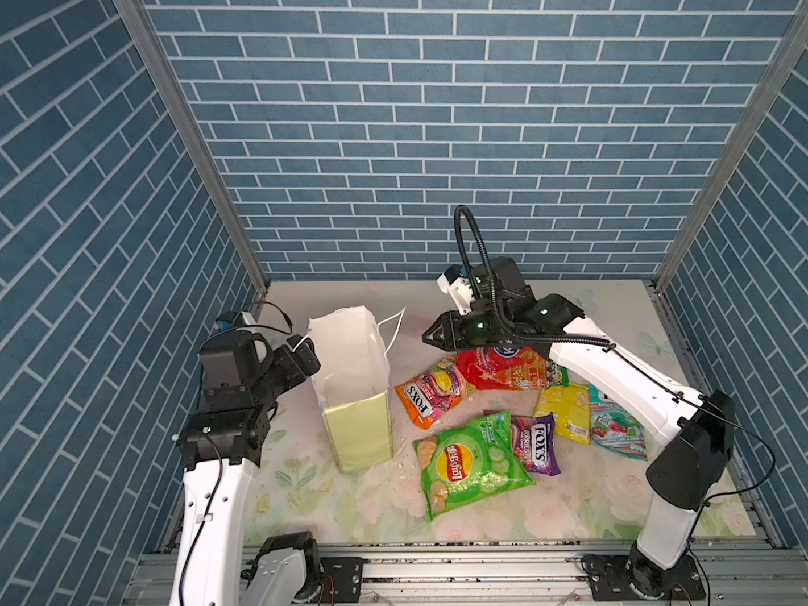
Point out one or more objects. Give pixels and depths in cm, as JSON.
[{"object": "purple Fox's candy packet", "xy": [533, 436], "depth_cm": 88.4}, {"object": "aluminium mounting rail", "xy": [442, 582], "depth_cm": 76.6}]
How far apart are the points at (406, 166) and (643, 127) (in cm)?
53.4
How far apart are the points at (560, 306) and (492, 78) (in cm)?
53.2
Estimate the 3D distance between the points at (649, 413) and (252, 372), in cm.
49.5
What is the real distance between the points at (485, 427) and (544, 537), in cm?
23.3
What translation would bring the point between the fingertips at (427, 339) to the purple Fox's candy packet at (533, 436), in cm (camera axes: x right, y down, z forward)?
21.8, 21.0, 10.7
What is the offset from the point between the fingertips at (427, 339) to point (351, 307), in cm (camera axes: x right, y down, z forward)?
-15.2, -5.9, 4.9
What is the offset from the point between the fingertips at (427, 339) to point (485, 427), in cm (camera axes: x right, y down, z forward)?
11.6, 18.7, 8.7
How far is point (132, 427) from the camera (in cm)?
75.3
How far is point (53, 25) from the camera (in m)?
0.60
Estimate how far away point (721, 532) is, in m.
0.82
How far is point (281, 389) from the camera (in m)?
0.62
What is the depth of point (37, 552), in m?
0.57
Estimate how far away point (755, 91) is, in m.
0.86
